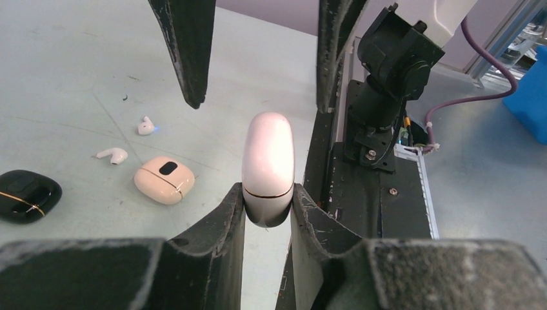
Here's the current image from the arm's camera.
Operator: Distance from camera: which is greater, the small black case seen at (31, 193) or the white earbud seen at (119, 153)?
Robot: white earbud
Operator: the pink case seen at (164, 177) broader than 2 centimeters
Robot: yes
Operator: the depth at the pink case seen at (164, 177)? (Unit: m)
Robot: 0.266
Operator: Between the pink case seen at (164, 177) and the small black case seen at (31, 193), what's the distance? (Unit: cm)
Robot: 10.5
